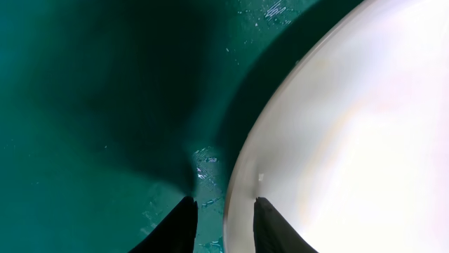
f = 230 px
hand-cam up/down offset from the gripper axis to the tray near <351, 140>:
up 2.5 centimetres
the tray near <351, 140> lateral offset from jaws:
right 5.4 centimetres
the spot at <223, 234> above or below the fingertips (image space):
below
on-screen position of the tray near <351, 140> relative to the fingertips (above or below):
above
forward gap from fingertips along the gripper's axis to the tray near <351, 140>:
1.3 centimetres
